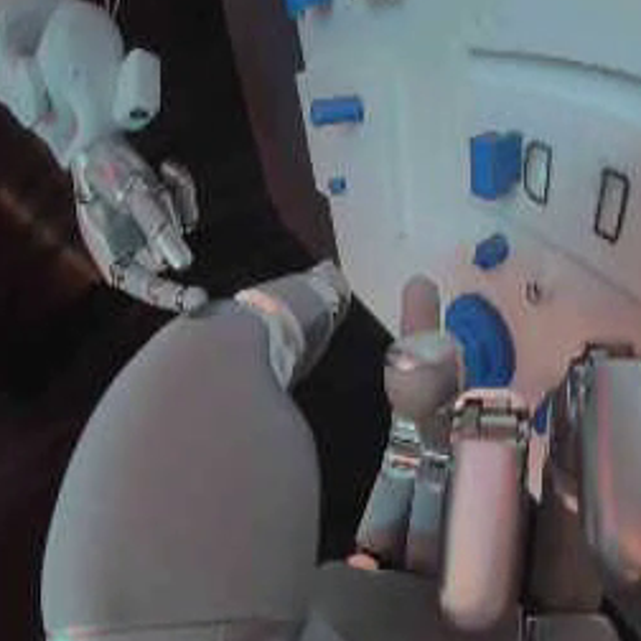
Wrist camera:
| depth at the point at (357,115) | 23 cm |
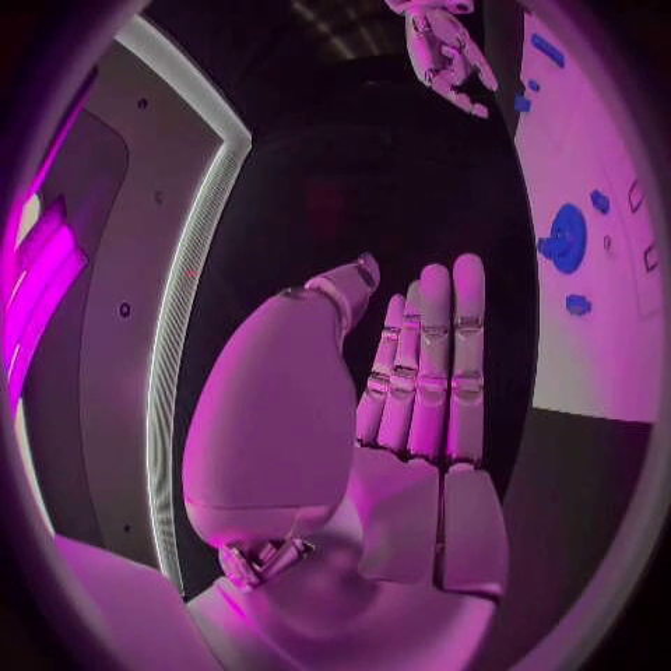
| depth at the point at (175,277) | 86 cm |
